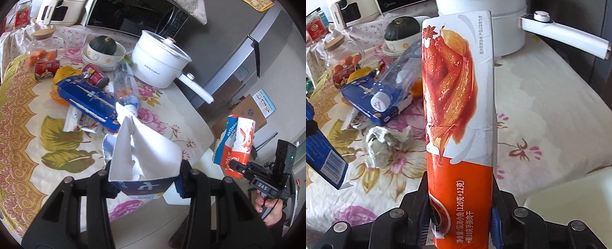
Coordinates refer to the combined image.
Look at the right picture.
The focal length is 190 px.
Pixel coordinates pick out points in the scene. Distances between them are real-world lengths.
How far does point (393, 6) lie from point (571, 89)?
1.888 feet

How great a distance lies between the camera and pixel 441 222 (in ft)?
0.282

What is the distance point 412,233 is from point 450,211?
2.3 cm

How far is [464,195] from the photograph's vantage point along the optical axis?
0.083 meters

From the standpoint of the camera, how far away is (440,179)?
0.084 metres

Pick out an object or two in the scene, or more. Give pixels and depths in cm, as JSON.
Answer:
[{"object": "crumpled tissue", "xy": [386, 140], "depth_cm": 28.8}]

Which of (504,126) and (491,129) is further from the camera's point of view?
(504,126)

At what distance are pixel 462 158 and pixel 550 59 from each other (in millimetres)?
439

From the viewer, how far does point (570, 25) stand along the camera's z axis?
49.4cm

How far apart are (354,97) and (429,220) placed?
36.8cm

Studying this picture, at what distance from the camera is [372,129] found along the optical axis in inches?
12.17

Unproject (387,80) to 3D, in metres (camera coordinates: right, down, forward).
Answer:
(-0.122, -0.076, 0.306)

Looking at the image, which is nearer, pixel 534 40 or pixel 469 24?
pixel 469 24

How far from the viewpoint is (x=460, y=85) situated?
81 mm

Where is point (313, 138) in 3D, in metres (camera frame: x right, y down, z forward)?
(-0.176, 0.016, 0.182)

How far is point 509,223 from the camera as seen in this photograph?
7.2 centimetres

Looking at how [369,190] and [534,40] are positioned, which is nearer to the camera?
[369,190]

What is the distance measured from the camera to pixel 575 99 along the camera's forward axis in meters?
0.321
